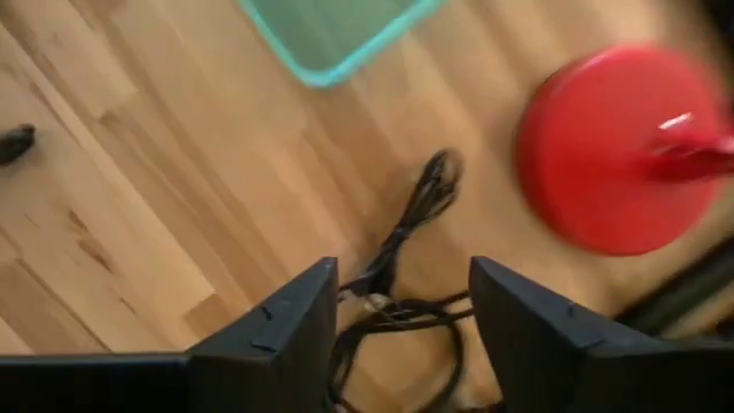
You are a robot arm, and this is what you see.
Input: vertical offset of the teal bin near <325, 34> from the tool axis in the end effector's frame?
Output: 3.0 inches up.
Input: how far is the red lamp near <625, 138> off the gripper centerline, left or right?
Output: 6.3 inches right.
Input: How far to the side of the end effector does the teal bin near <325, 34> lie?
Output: 1.8 inches left.
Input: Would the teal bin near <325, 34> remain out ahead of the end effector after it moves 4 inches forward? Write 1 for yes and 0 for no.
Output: 1
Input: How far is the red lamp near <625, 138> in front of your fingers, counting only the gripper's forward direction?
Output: Around 6.2 inches.
